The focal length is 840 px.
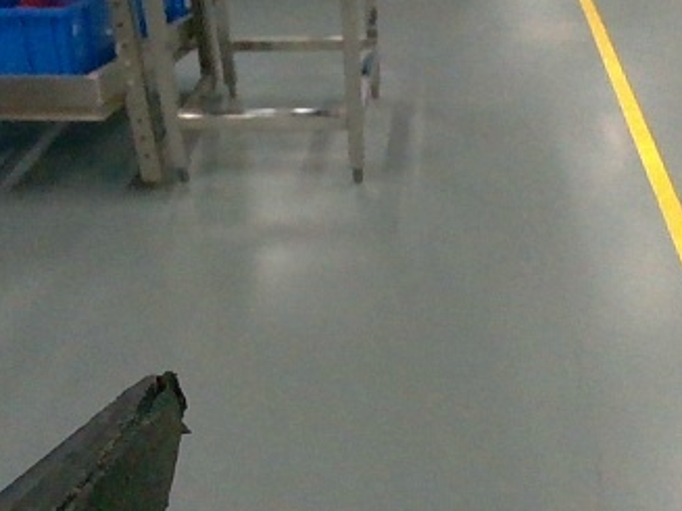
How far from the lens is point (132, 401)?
0.313 ft

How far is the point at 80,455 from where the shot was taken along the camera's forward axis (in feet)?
0.28

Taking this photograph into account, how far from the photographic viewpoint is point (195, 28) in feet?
8.64

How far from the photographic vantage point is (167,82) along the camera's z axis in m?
2.13

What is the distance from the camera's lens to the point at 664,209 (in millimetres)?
2010

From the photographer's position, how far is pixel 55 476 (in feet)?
0.27

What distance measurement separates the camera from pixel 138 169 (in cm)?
235.1

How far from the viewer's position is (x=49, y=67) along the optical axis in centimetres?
195.4

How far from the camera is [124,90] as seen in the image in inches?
82.41
